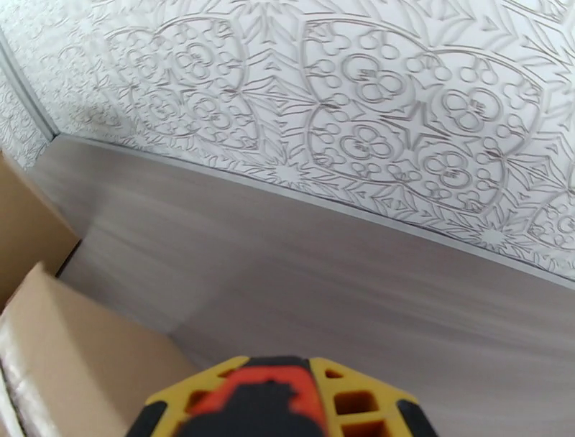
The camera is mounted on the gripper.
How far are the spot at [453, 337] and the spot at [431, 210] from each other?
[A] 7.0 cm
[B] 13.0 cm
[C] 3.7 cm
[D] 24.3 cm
B

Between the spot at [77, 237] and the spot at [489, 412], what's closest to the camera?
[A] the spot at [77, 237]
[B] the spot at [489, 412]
B

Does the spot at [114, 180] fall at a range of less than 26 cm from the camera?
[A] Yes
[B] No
B

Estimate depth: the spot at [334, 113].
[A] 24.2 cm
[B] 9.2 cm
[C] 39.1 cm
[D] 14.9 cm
A

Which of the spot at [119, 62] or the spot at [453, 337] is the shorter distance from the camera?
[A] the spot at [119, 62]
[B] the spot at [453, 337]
B

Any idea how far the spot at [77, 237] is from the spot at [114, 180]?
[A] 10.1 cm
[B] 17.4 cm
A

